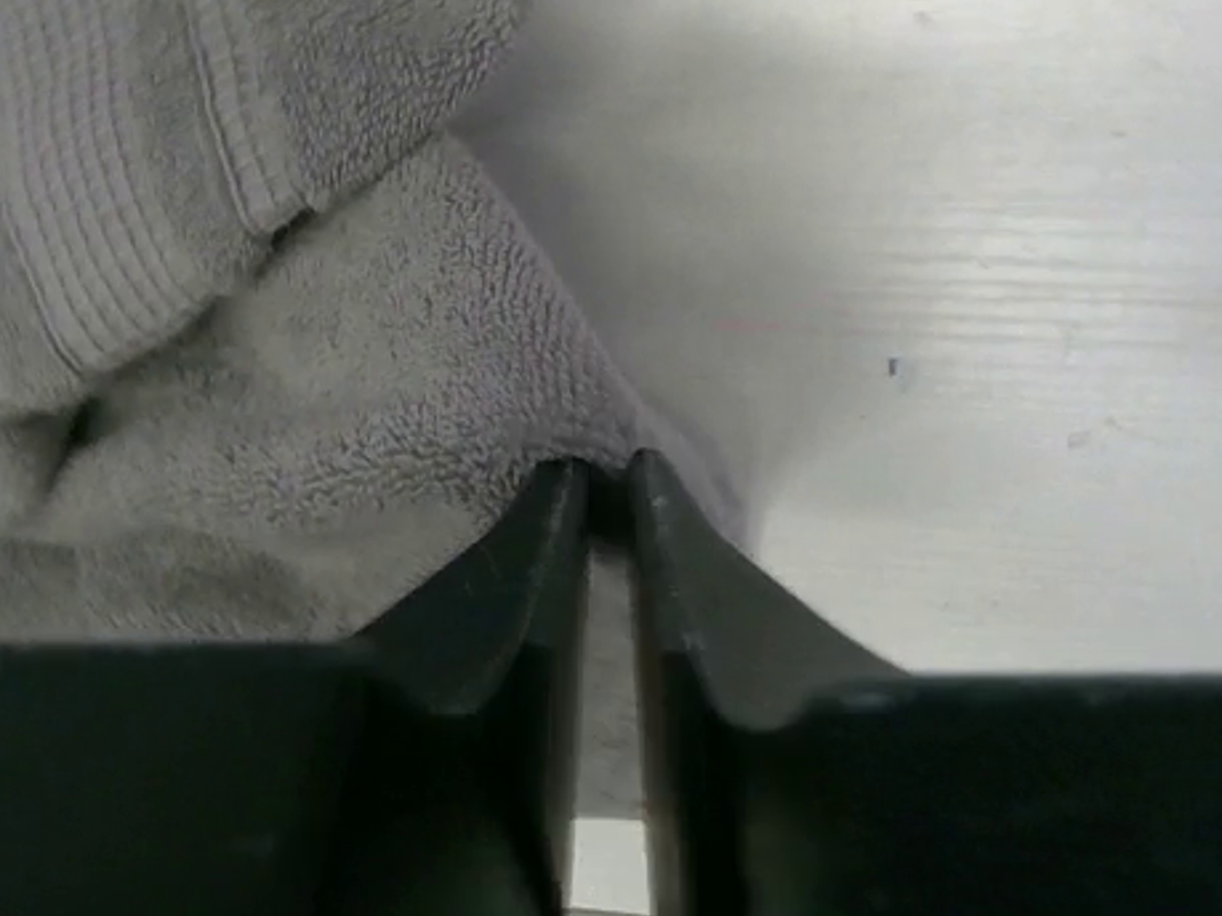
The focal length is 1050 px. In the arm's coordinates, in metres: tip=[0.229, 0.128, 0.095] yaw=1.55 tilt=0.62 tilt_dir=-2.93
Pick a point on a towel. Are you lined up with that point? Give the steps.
Towel: pixel (153, 328)
Going straight down, the gripper lands at: (609, 464)
Error right in the picture ≈ -0.086 m
Error up in the picture ≈ 0.010 m
Picture right, in the arm's axes = (cos(yaw), sin(yaw)) = (cos(1.55), sin(1.55)) = (0.021, 1.000)
Picture up, in the arm's axes = (-sin(yaw), cos(yaw)) = (-1.000, 0.021)
Move = error right × picture right + error up × picture up = -0.086 × (0.021, 1.000) + 0.010 × (-1.000, 0.021) = (-0.012, -0.086) m
Target = tip + move = (0.229, 0.128) + (-0.012, -0.086) = (0.217, 0.042) m
Distance to move = √((-0.012)² + (-0.086)²) = 0.087 m
Lined up (within 0.02 m)? 0.087 ≥ 0.02, so no
